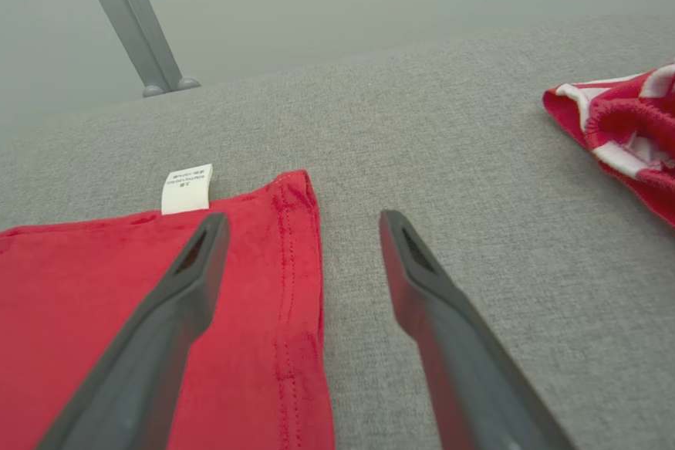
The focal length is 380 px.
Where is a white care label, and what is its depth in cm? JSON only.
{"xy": [187, 183], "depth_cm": 21.3}
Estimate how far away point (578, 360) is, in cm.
13.1
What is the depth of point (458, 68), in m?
0.281
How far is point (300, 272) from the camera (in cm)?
17.0
